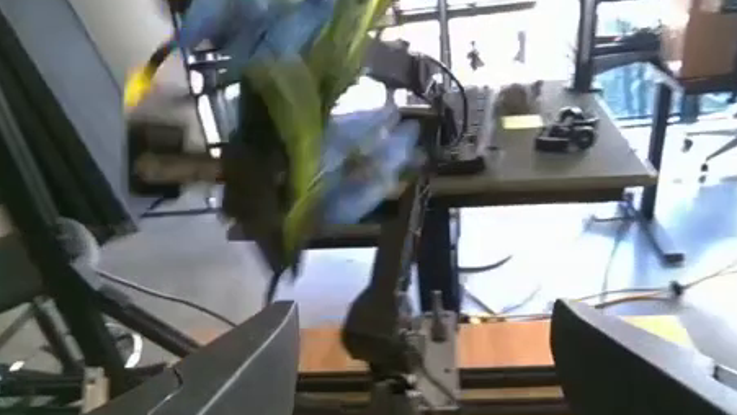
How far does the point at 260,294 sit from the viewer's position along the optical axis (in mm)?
2450

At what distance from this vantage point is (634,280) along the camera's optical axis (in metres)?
2.189

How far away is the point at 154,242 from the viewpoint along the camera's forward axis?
3054 mm

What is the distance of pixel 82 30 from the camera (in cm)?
316.9

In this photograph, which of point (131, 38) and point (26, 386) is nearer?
point (26, 386)

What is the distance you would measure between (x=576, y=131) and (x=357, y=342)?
647 mm

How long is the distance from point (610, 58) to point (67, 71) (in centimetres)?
281.6

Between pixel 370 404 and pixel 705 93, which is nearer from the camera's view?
pixel 370 404

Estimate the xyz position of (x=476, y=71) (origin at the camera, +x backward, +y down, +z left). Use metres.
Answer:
(-3.439, -0.879, -0.700)

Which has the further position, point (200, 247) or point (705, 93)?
point (200, 247)

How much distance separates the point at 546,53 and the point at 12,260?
9.922 ft

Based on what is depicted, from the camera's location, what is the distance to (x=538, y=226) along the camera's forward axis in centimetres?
269.3

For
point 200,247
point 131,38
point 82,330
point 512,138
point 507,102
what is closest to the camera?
point 82,330

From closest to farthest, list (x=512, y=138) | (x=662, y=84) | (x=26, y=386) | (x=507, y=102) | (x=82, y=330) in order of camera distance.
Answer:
(x=82, y=330), (x=26, y=386), (x=512, y=138), (x=507, y=102), (x=662, y=84)

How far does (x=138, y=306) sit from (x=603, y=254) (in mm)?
2218

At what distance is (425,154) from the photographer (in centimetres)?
63.1

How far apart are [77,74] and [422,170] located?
3.032 meters

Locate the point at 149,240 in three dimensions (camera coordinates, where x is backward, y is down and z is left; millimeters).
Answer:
(-3083, 195, 1263)

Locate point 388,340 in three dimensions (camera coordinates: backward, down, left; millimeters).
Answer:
(-578, 147, -22)

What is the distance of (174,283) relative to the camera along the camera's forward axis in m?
2.635

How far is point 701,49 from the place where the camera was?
77.10 inches

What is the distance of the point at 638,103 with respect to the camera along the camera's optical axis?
2946 mm

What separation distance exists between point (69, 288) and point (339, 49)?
0.479 metres
